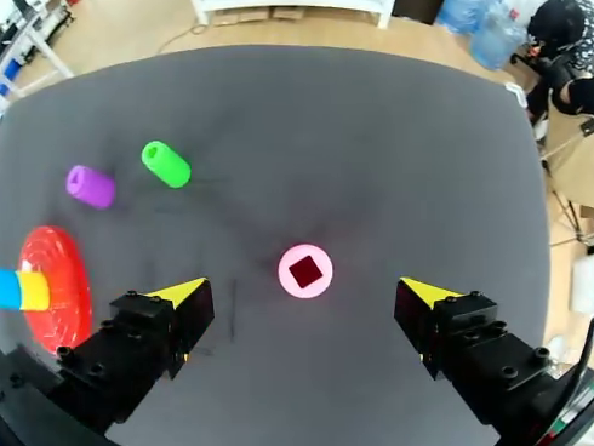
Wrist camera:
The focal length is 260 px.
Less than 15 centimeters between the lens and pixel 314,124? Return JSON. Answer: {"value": false}
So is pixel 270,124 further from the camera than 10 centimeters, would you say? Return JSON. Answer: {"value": true}
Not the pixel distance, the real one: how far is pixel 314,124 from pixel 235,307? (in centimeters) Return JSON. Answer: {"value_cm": 18.9}
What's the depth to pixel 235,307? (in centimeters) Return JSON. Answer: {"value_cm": 21.5}
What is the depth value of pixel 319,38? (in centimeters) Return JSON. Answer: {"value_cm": 107.6}
